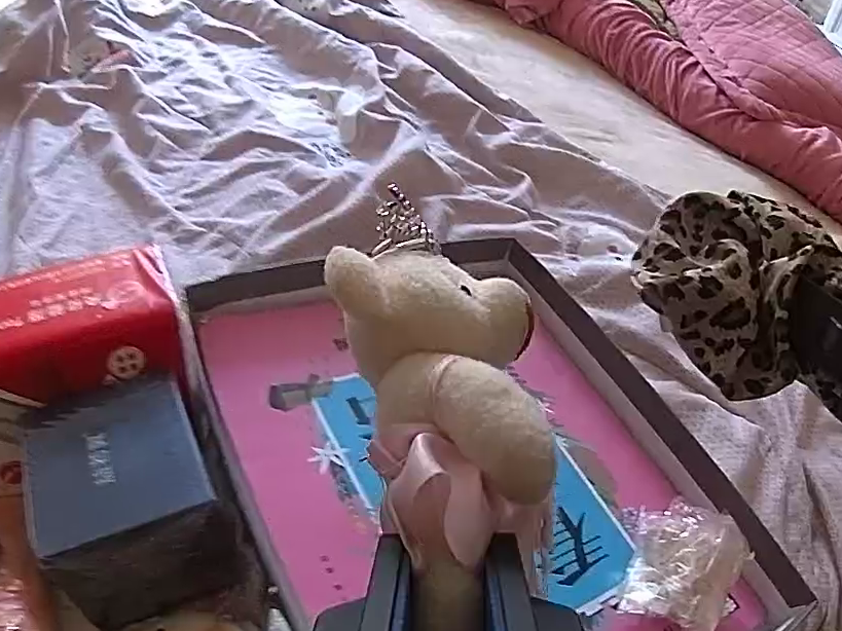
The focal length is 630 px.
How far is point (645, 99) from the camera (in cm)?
84.6
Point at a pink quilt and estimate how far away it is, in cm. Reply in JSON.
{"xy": [752, 77], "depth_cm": 75.4}
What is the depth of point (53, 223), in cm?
37.9
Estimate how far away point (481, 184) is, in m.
0.536
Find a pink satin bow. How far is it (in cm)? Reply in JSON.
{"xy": [443, 495], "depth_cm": 11.1}
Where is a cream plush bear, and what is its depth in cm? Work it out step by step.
Position in the image: (432, 333)
Edge pixels: (379, 471), (551, 432)
Apparent size = sqrt((551 - 379)^2 + (471 - 432)^2) = 176 px
Physical size: about 3.4 cm
Depth = focal length * physical size / apparent size = 630 * 3.4 / 176 = 12.2 cm
